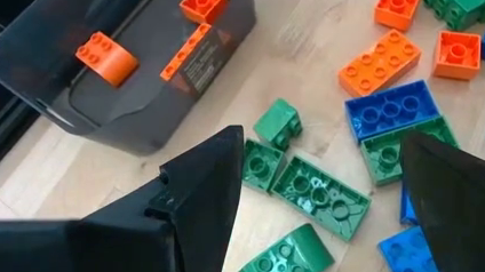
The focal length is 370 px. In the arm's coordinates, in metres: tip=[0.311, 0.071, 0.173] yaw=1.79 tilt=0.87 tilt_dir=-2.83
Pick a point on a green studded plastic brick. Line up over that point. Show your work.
Green studded plastic brick: at (331, 204)
Spot straight below the gripper: (333, 238)
Gap right in the picture ≈ -0.001 m
Gap up in the picture ≈ 0.021 m
Picture right, in the arm's axes = (cos(yaw), sin(yaw)) = (cos(1.79), sin(1.79)) = (-0.217, 0.976)
Picture up, in the arm's axes = (-sin(yaw), cos(yaw)) = (-0.976, -0.217)
Move = gap right × picture right + gap up × picture up = -0.001 × (-0.217, 0.976) + 0.021 × (-0.976, -0.217) = (-0.020, -0.006) m
Target = tip + move = (0.311, 0.071) + (-0.020, -0.006) = (0.291, 0.065) m
Distance to move = √((-0.020)² + (-0.006)²) = 0.021 m
Lined up before moving (within 0.02 m)? 0.021 ≥ 0.02, so no
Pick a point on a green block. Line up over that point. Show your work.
Green block: at (278, 127)
Spot straight below the gripper: (333, 238)
Gap right in the picture ≈ -0.036 m
Gap up in the picture ≈ 0.076 m
Picture right, in the arm's axes = (cos(yaw), sin(yaw)) = (cos(1.79), sin(1.79)) = (-0.217, 0.976)
Picture up, in the arm's axes = (-sin(yaw), cos(yaw)) = (-0.976, -0.217)
Move = gap right × picture right + gap up × picture up = -0.036 × (-0.217, 0.976) + 0.076 × (-0.976, -0.217) = (-0.066, -0.052) m
Target = tip + move = (0.311, 0.071) + (-0.066, -0.052) = (0.245, 0.019) m
Distance to move = √((-0.066)² + (-0.052)²) = 0.084 m
Lined up before moving (within 0.02 m)? 0.084 ≥ 0.02, so no
